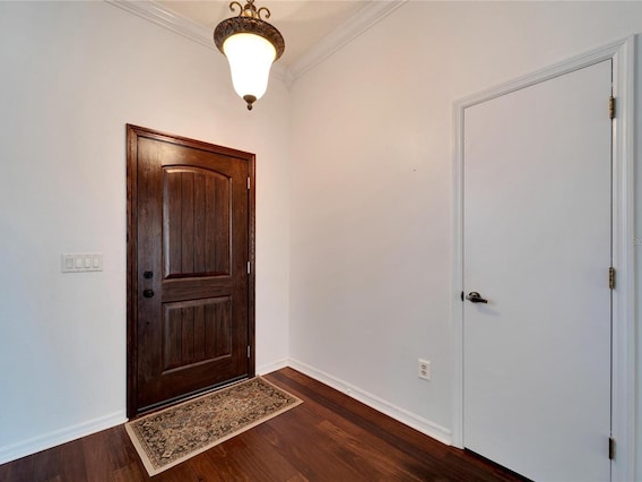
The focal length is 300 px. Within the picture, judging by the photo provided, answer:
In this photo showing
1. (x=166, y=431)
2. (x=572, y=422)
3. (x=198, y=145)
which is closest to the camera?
(x=572, y=422)

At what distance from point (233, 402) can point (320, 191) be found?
1924 mm

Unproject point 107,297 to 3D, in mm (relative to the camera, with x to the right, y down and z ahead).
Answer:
(-1503, 393, 2058)

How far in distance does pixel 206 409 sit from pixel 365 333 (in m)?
1.35

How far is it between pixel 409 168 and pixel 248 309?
6.19 feet

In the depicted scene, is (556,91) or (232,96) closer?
(556,91)

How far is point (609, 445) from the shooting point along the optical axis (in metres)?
1.40

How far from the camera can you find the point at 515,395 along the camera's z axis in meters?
1.68

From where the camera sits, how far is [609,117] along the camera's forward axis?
141cm

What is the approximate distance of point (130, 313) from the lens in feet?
7.02

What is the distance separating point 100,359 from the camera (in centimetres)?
202

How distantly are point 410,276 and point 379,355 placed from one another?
2.25 ft

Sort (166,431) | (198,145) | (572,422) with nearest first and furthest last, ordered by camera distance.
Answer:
(572,422)
(166,431)
(198,145)

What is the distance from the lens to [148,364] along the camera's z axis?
87.7 inches

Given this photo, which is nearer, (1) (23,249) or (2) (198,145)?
(1) (23,249)

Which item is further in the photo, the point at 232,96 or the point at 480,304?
the point at 232,96

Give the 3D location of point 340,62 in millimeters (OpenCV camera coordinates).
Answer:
(164, -1544, 2618)

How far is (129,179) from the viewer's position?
2121 millimetres

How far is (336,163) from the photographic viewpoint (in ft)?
8.71

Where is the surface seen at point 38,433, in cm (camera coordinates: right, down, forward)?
(-174, 119, 179)

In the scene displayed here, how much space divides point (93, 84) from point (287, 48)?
5.27 feet

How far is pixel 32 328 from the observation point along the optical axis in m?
1.78

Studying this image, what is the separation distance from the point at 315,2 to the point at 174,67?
1.20 metres
